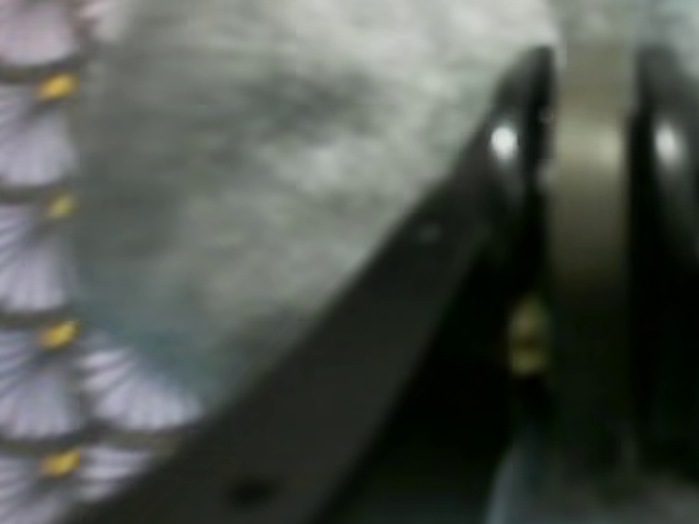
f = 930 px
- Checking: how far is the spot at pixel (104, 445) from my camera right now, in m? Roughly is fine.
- roughly 0.22 m
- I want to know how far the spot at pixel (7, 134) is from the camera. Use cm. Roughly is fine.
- roughly 23 cm
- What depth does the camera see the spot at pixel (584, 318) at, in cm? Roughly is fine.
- roughly 9 cm
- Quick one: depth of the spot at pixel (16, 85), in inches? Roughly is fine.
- roughly 9 in
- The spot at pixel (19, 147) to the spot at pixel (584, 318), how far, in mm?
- roughly 165 mm
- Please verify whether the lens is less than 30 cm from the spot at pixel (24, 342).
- yes
